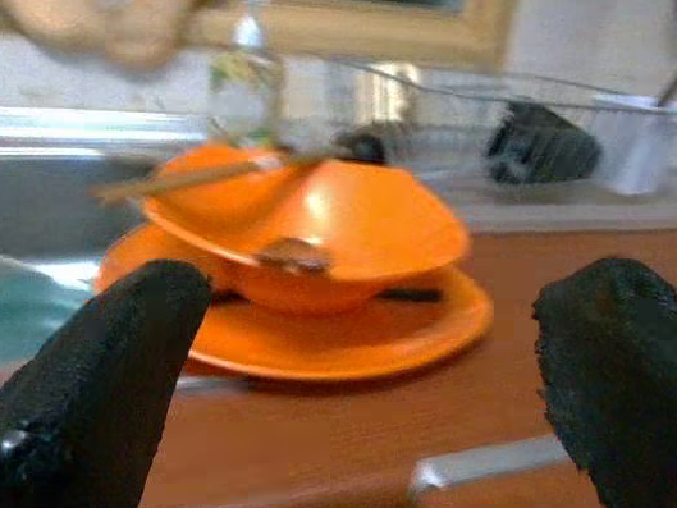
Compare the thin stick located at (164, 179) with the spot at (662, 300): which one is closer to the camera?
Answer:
spot at (662, 300)
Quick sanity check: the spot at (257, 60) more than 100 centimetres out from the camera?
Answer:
no
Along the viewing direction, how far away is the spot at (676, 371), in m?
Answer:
0.065
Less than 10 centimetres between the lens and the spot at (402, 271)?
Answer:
no
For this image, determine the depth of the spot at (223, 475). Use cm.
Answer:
21.1
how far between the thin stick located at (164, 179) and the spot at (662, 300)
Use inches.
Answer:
10.0
